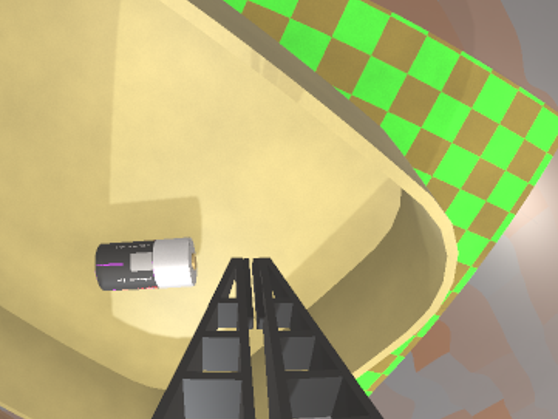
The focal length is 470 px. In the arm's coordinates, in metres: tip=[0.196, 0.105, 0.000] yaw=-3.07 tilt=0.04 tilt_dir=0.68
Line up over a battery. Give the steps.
Battery: pixel (146, 265)
Where the gripper would land: (245, 141)
Offset right in the image ≈ -0.048 m
Offset up in the image ≈ -0.059 m
Image right, in the arm's axes = (cos(yaw), sin(yaw)) = (cos(-3.07), sin(-3.07)) = (-0.997, -0.072)
Image up, in the arm's axes = (-sin(yaw), cos(yaw)) = (0.072, -0.997)
Move = offset right × image right + offset up × image up = -0.048 × (-0.997, -0.072) + (-0.059) × (0.072, -0.997) = (0.044, 0.062) m
Target = tip + move = (0.196, 0.105) + (0.044, 0.062) = (0.240, 0.167) m
Distance to move = √(0.044² + 0.062²) = 0.076 m
Lined up before moving (within 0.02 m)? 0.076 ≥ 0.02, so no
